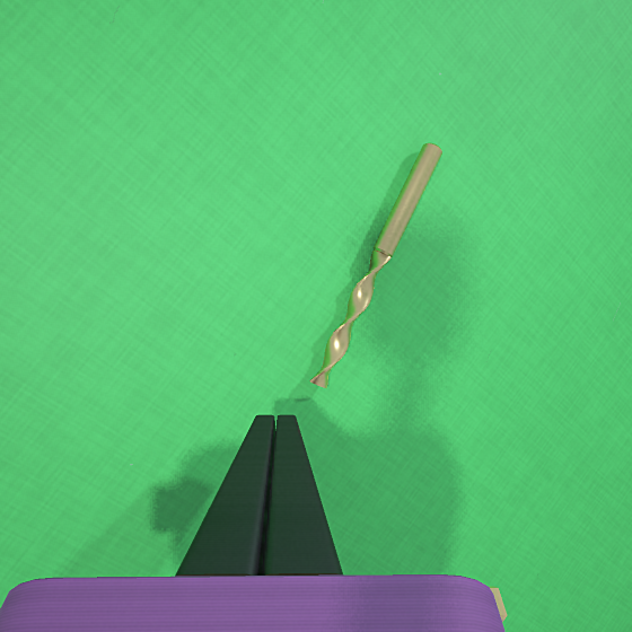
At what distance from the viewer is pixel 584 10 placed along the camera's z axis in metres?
0.168

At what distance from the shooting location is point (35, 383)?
0.435ft

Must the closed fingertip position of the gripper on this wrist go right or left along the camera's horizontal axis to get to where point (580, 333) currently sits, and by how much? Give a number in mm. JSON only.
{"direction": "right", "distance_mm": 128}

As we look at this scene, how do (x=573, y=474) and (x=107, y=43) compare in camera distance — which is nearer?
(x=107, y=43)

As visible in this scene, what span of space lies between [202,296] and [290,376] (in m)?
0.042

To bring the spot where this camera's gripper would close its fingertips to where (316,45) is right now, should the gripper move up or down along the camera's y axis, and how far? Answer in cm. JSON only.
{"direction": "up", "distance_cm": 12.5}

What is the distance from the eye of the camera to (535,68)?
166 mm

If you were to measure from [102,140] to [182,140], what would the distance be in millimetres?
23

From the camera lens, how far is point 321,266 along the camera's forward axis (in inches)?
6.00

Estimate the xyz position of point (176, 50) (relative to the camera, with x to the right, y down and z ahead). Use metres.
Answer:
(-0.043, -0.082, 0.132)

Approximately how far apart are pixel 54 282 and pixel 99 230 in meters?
0.021

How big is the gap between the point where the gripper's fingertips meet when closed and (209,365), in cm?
3.2

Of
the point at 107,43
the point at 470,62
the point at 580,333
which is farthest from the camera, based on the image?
the point at 580,333

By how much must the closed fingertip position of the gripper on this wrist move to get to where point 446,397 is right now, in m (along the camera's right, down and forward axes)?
(0.065, -0.002, 0.038)

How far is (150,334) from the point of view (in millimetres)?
140

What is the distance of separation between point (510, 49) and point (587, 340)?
0.124 m

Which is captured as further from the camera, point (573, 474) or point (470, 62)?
point (573, 474)

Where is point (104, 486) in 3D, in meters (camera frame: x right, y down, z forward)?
(-0.070, 0.057, 0.142)

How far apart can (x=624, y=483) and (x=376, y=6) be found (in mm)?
234

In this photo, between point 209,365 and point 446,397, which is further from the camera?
point 446,397

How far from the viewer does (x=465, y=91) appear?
15.9 centimetres

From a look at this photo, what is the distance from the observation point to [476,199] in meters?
0.166

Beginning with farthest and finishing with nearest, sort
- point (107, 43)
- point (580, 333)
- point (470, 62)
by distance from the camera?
point (580, 333), point (470, 62), point (107, 43)

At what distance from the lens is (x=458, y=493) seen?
180 mm

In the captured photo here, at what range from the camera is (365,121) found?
0.493 feet

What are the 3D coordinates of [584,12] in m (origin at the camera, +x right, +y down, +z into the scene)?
(0.106, -0.119, 0.168)
